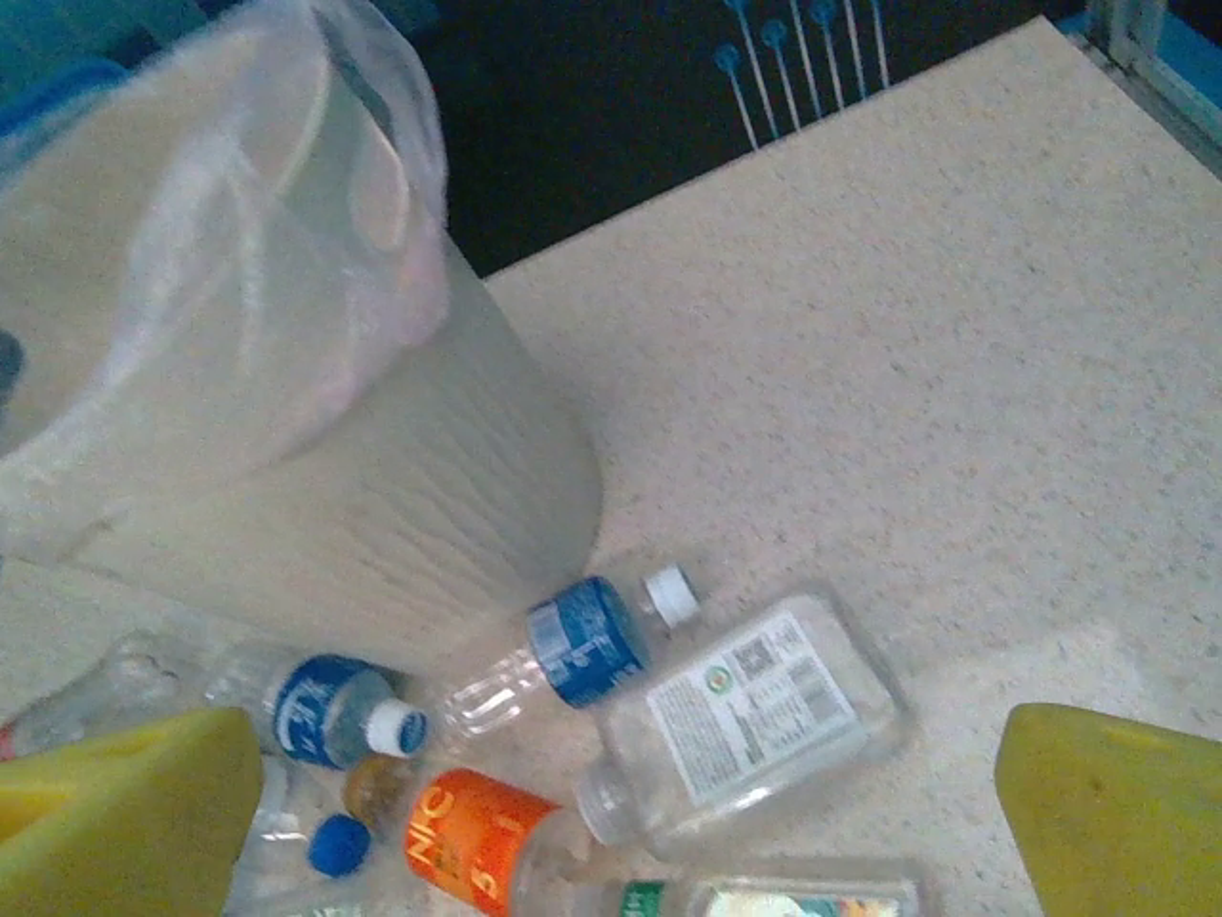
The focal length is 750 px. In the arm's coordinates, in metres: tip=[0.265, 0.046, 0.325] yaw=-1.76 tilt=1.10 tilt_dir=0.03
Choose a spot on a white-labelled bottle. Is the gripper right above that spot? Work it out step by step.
White-labelled bottle: pixel (787, 702)
Spot straight below the gripper: (884, 894)
Offset right in the picture: about -0.028 m
Offset up in the picture: about 0.079 m
Picture right, in the arm's axes = (cos(yaw), sin(yaw)) = (cos(-1.76), sin(-1.76)) = (-0.188, -0.982)
Picture up, in the arm's axes = (-sin(yaw), cos(yaw)) = (0.982, -0.188)
Move = offset right * picture right + offset up * picture up = -0.028 * (-0.188, -0.982) + 0.079 * (0.982, -0.188) = (0.083, 0.013) m
New position = tip + move = (0.265, 0.046) + (0.083, 0.013) = (0.348, 0.059) m
Length of the move = sqrt(0.083^2 + 0.013^2) = 0.084 m
Lined up (within 0.02 m)? 0.084 >= 0.02, so no
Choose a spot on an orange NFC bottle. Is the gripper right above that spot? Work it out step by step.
Orange NFC bottle: pixel (489, 841)
Spot straight below the gripper: (884, 894)
Offset right in the picture: about -0.174 m
Offset up in the picture: about 0.028 m
Picture right, in the arm's axes = (cos(yaw), sin(yaw)) = (cos(-1.76), sin(-1.76)) = (-0.188, -0.982)
Picture up, in the arm's axes = (-sin(yaw), cos(yaw)) = (0.982, -0.188)
Move = offset right * picture right + offset up * picture up = -0.174 * (-0.188, -0.982) + 0.028 * (0.982, -0.188) = (0.060, 0.166) m
New position = tip + move = (0.265, 0.046) + (0.060, 0.166) = (0.325, 0.212) m
Length of the move = sqrt(0.060^2 + 0.166^2) = 0.177 m
Lined up (within 0.02 m)? 0.177 >= 0.02, so no
